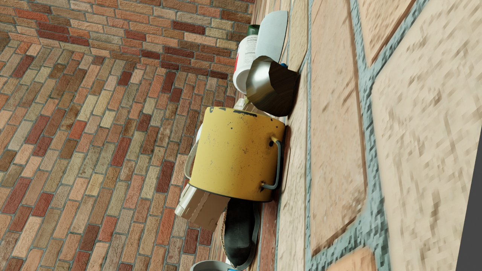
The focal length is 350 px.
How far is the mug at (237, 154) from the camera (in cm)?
39.7
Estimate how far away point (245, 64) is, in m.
0.666
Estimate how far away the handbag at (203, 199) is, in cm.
55.1
